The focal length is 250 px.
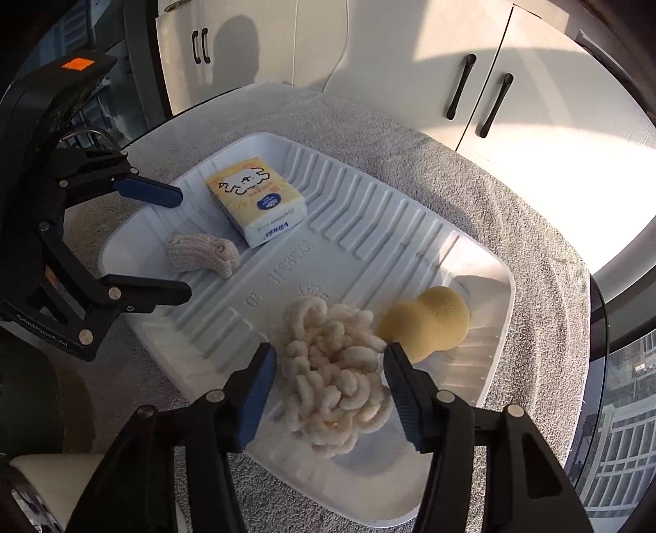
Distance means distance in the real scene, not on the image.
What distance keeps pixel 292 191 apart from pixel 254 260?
0.058m

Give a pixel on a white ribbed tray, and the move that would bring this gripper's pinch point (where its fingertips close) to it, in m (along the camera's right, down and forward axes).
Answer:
(369, 230), offset (0.032, -0.081, 0.069)

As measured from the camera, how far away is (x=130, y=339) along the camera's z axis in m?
0.138

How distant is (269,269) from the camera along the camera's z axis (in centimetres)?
17.4

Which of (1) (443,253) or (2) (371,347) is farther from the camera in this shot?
(1) (443,253)

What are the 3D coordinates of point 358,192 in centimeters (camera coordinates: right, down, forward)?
(2.4, -7.5, 19.5)

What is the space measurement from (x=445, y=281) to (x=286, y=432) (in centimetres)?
15.6

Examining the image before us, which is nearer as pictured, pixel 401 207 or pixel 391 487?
pixel 391 487

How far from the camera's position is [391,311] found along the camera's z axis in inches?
5.37

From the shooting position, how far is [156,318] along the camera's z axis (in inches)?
5.51

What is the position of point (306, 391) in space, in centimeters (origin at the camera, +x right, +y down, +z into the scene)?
(-1.0, 4.9, 10.9)

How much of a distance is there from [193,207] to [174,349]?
0.128 meters

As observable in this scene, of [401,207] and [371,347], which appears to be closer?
[371,347]

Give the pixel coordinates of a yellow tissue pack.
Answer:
(256, 201)

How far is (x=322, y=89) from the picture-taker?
41.0 centimetres

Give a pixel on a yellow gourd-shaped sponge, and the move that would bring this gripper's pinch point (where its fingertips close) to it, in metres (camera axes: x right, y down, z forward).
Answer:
[427,324], offset (0.051, -0.015, -0.003)

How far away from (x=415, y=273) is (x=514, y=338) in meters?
0.106

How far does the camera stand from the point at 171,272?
0.165 m

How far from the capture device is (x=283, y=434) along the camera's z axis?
125 mm

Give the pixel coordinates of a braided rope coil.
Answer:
(201, 256)

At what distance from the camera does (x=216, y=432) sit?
5.9cm
